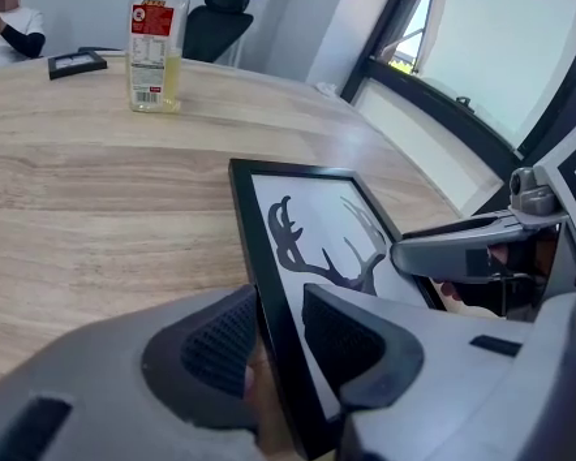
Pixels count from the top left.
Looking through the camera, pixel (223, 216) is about 14.0 cm away.
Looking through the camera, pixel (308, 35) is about 71.4 cm away.
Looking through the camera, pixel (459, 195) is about 62.4 cm away.
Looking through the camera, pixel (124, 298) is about 8.6 cm away.
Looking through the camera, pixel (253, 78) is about 37.2 cm away.
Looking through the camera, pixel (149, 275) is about 9.9 cm away.
